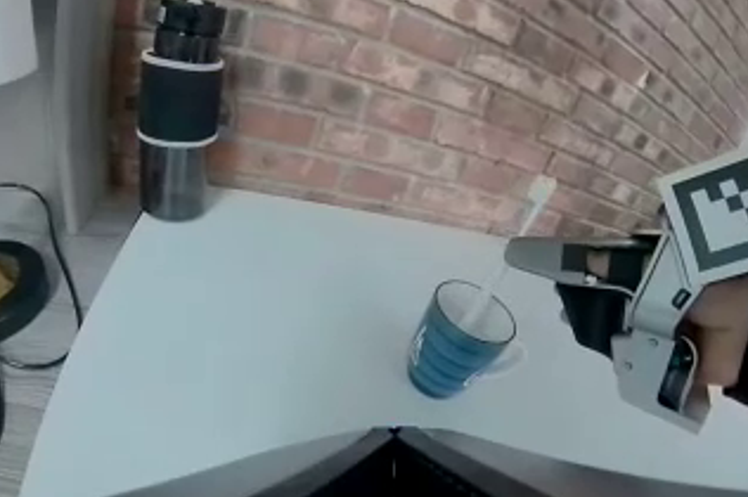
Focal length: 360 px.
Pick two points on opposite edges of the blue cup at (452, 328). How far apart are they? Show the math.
Physical size ≈ 7.9 cm
Edges: (435, 291), (475, 377)
Apparent size = √((475 - 435)² + (377 - 291)²) = 95 px
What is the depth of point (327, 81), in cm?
45.2
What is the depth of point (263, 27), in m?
0.39
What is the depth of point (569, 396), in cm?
40.1
